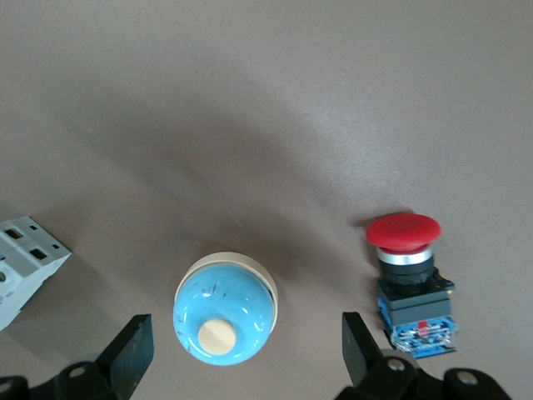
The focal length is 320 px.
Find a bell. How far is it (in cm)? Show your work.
Location: (225, 321)
Edges: (225, 252), (225, 365)
Apparent span = 365 - 252 = 113 px
True span ≈ 6.2 cm
Depth = focal length * true span / apparent span = 320 * 6.2 / 113 = 17.6 cm
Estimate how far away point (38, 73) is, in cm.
18.3
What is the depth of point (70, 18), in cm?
17.7
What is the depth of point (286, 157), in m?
0.189
